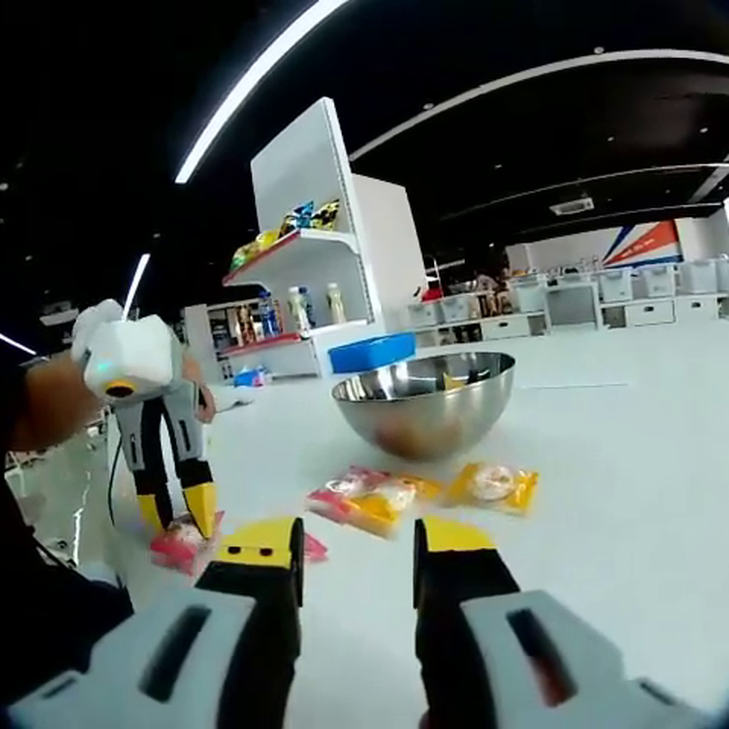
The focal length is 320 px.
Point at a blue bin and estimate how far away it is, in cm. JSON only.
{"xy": [371, 353], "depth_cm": 100.8}
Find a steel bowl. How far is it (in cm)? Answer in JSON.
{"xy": [427, 403], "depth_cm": 25.0}
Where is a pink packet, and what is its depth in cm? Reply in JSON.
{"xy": [179, 544], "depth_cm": 20.0}
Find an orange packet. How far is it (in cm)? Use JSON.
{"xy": [494, 483], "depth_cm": 22.1}
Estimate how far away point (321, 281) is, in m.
1.407
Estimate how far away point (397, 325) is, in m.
3.168
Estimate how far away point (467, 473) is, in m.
0.249
